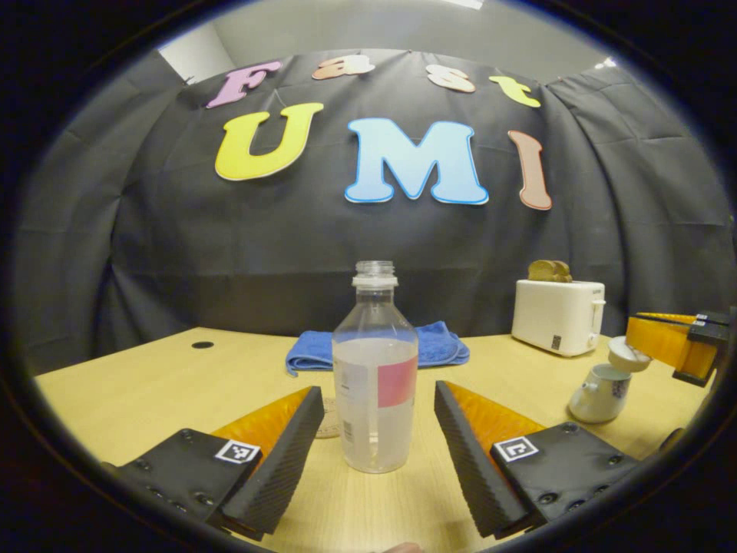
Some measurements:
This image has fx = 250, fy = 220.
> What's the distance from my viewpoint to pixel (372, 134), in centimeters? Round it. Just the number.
58
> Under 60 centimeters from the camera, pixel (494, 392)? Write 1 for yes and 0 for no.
1
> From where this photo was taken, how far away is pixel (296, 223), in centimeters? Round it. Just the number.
58
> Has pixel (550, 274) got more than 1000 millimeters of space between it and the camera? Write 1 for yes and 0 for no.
0
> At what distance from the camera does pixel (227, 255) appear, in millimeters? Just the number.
585
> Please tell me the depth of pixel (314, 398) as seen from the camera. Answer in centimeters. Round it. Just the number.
12
